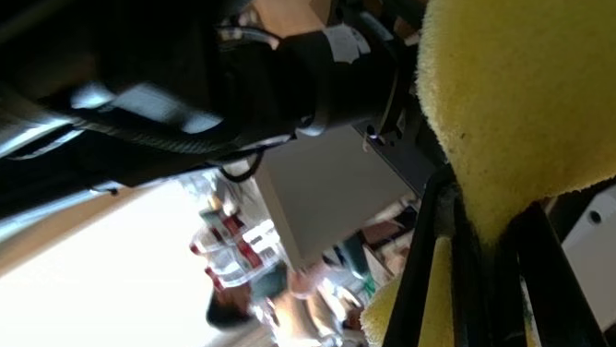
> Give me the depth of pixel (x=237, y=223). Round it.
Pixel (x=237, y=223) sits about 1.8 m away.
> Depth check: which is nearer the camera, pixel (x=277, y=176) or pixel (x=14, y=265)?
Pixel (x=277, y=176) is closer.
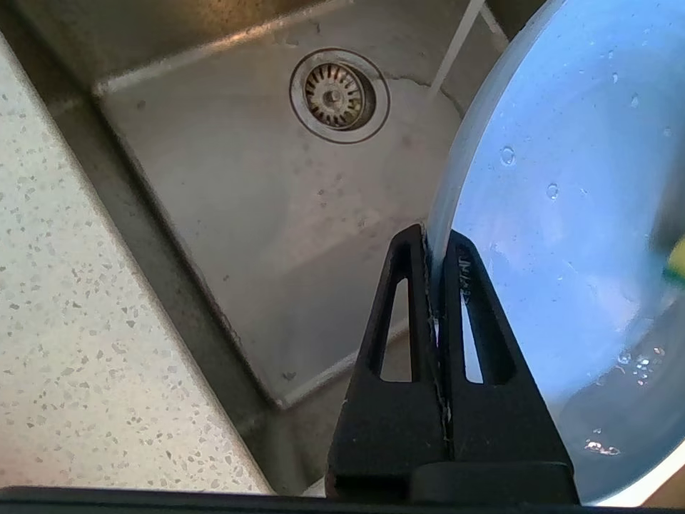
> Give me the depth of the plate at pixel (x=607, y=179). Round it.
The plate at pixel (x=607, y=179) sits about 0.2 m away.
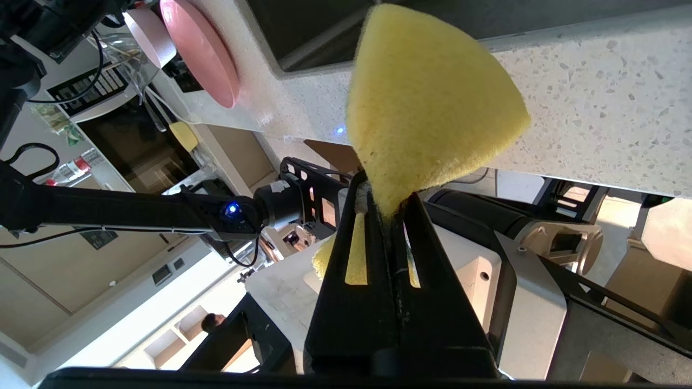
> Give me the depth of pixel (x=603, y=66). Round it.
Pixel (x=603, y=66) sits about 0.2 m away.
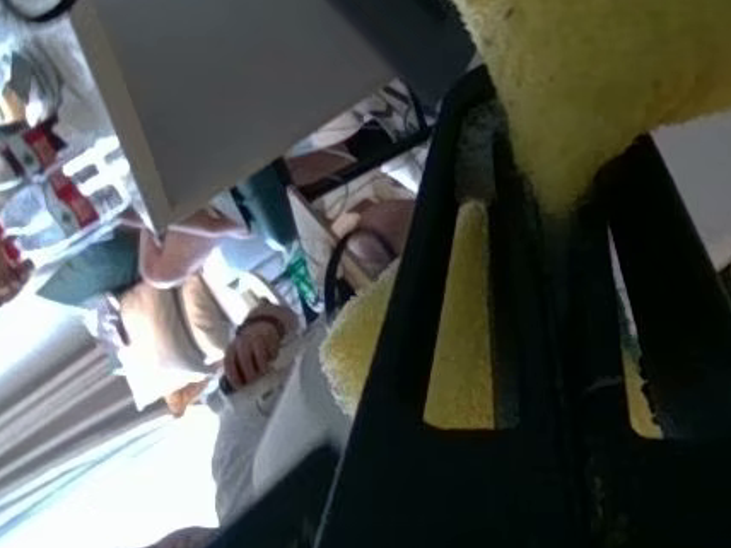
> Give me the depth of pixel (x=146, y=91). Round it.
Pixel (x=146, y=91) sits about 1.6 m away.
